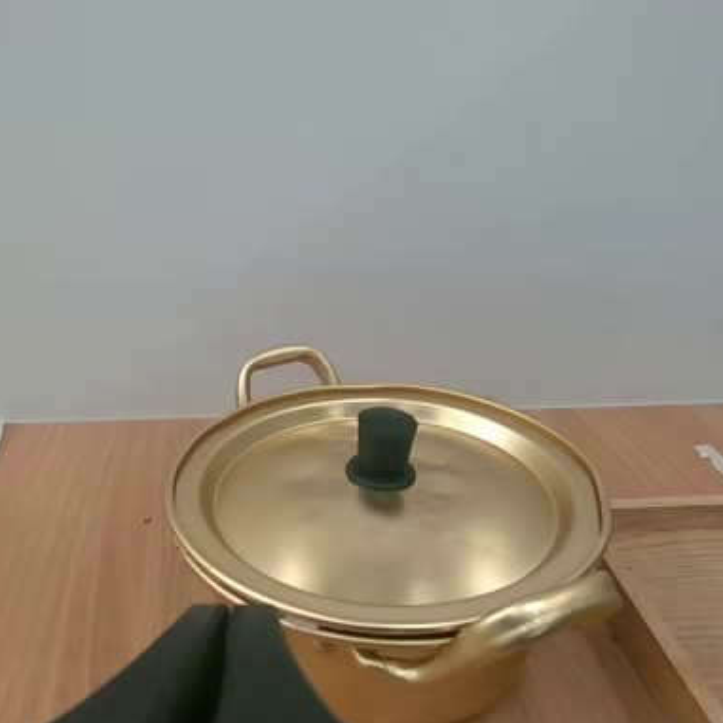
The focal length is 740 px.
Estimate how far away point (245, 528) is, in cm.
27.5
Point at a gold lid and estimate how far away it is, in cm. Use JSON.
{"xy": [501, 517], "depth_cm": 27.5}
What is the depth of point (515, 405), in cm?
51.5
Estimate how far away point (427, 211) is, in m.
0.443
